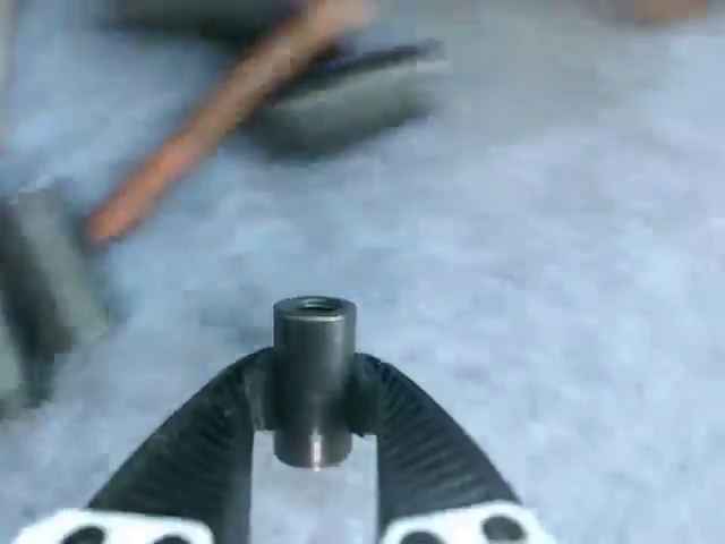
Q: distance from camera to the black sleeve at (315, 360)? Measure in cm. A rough figure will do.
A: Approximately 11 centimetres.
Q: Roughly how far is point (617, 207) from the black sleeve at (315, 360) in the actual scene? Measure in cm. A rough figure will do.
A: roughly 10 centimetres
Q: Estimate, in the real 3D scene, the distance from point (346, 125) to point (472, 329). Measure in cm. A rough figure will do.
A: The distance is about 7 centimetres.
Q: What's the range from the camera to point (699, 255)? Measure in cm. A rough figure will do.
A: Around 15 centimetres.
Q: Where along the depth axis is point (617, 207), counting from the camera? Measure in cm. A rough figure will do.
A: Maybe 14 centimetres.
